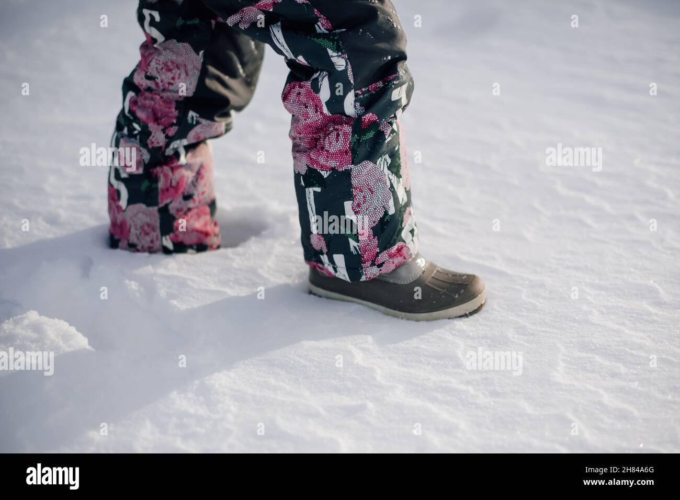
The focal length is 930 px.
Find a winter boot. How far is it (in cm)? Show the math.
Pixel: (408, 292)
Opposite edges: (309, 286), (485, 294)
Size in the image = sqrt((485 - 309)^2 + (294 - 286)^2) = 176 px
Actual size: about 21.5 cm
Distance from the camera = focal length * actual size / size in the image = 930 * 21.5 / 176 = 113.6 cm
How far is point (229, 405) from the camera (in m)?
0.990
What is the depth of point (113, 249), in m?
1.239
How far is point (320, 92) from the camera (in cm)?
104.4
